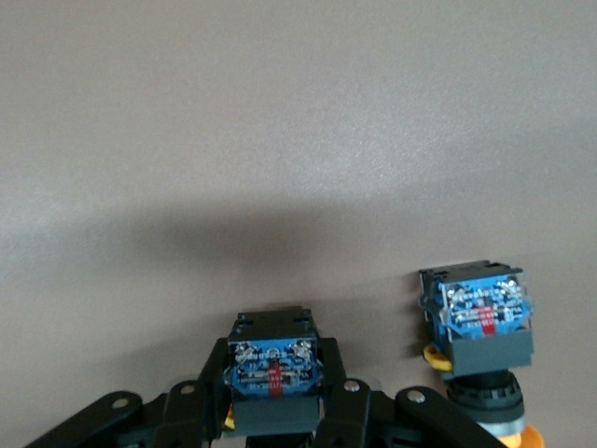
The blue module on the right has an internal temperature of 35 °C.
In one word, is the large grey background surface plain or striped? Plain
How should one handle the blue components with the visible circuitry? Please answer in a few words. Gently, avoiding the exposed electronics
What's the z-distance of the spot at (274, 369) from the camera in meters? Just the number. 0.135
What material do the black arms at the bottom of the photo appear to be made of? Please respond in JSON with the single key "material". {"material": "plastic"}
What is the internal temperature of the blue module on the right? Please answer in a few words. 35 °C
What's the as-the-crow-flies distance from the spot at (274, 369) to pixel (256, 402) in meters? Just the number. 0.014
